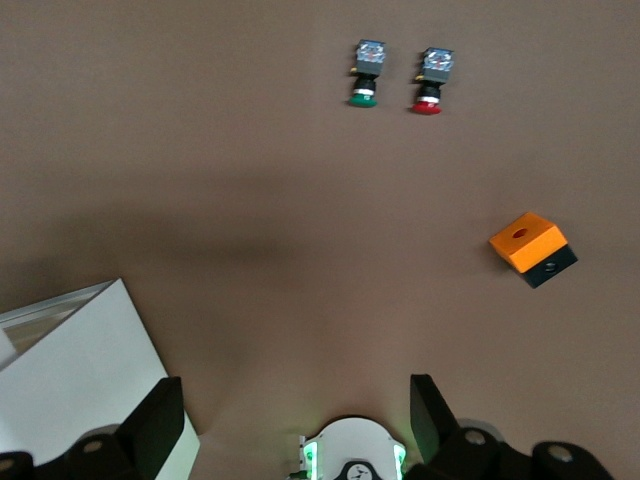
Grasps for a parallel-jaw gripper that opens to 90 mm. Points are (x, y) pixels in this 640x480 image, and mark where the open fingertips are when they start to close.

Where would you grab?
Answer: [[347, 72], [386, 77]]

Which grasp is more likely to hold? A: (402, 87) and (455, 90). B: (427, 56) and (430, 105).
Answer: A

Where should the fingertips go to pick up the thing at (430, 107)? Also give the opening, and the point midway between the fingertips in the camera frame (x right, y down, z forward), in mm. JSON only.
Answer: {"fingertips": [[408, 79], [450, 85]], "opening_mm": 58, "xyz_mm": [146, -216, 522]}

